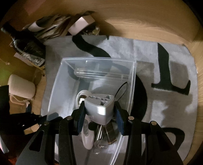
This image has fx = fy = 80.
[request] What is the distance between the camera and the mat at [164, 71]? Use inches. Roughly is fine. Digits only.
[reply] 7
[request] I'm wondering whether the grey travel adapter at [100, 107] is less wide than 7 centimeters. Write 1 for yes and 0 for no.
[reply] 1
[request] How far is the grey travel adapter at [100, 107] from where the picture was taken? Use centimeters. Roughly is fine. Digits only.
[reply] 9
